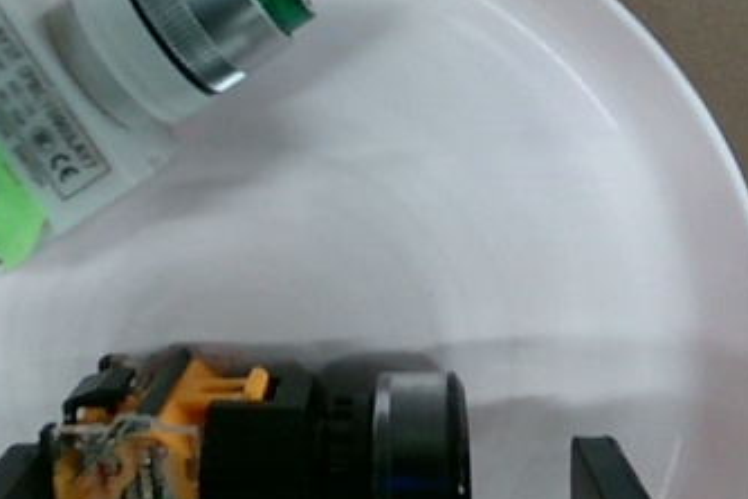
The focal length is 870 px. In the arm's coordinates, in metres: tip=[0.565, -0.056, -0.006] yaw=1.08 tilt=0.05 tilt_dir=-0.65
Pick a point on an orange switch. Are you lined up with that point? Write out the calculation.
Orange switch: pixel (257, 493)
Spot straight below the gripper: (313, 455)
Error right in the picture ≈ -0.007 m
Error up in the picture ≈ 0.009 m (as if seen from straight overhead; perspective puts the point's pixel below the landing spot)
Picture right, in the arm's axes = (cos(yaw), sin(yaw)) = (cos(1.08), sin(1.08)) = (0.471, 0.882)
Picture up, in the arm's axes = (-sin(yaw), cos(yaw)) = (-0.882, 0.471)
Move = error right · picture right + error up · picture up = -0.007 · (0.471, 0.882) + 0.009 · (-0.882, 0.471) = (-0.011, -0.002) m
Goal = tip + move = (0.565, -0.056) + (-0.011, -0.002) = (0.554, -0.058) m
Distance to move = √((-0.011)² + (-0.002)²) = 0.011 m
Lined up (within 0.02 m)? 0.011 < 0.02, so yes
